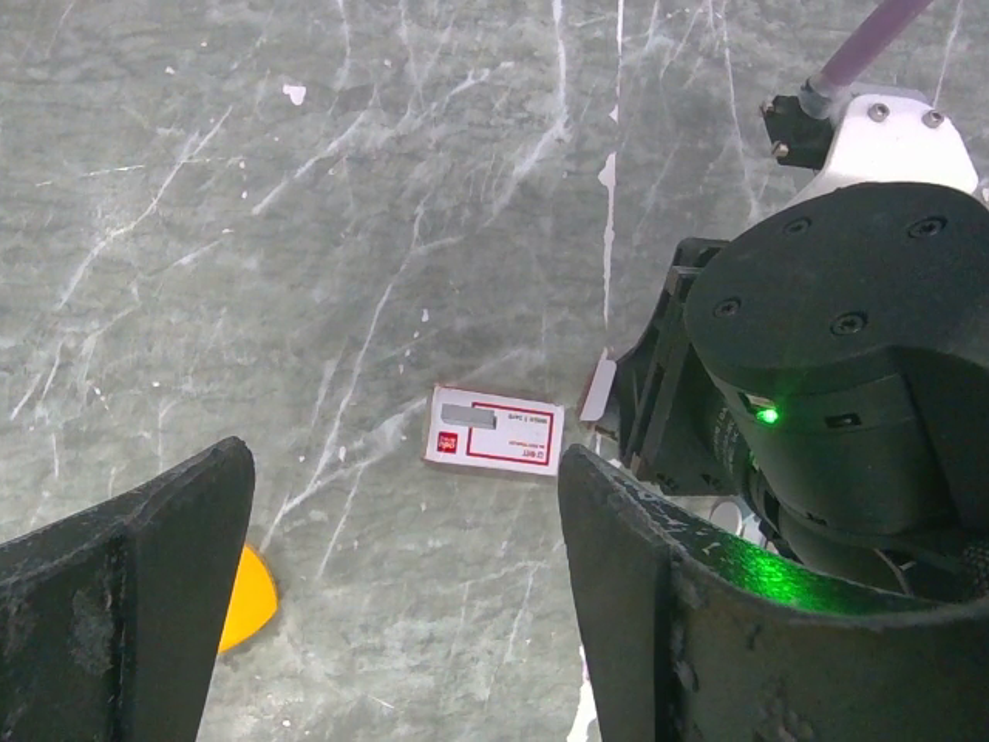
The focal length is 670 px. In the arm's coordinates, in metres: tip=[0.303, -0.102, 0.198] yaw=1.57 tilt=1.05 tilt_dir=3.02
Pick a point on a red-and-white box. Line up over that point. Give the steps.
Red-and-white box: pixel (493, 432)
Where the gripper would land: (343, 466)
Gap right in the picture ≈ 0.073 m
Gap up in the picture ≈ 0.018 m
Picture right, in the arm's axes = (cos(yaw), sin(yaw)) = (cos(1.57), sin(1.57)) = (0.001, 1.000)
Picture up, in the arm's axes = (-sin(yaw), cos(yaw)) = (-1.000, 0.001)
Move = gap right × picture right + gap up × picture up = 0.073 × (0.001, 1.000) + 0.018 × (-1.000, 0.001) = (-0.018, 0.073) m
Goal = tip + move = (0.303, -0.102) + (-0.018, 0.073) = (0.285, -0.029) m
Distance to move = √((-0.018)² + 0.073²) = 0.075 m
Lined up already (within 0.02 m)? 0.075 ≥ 0.02, so no
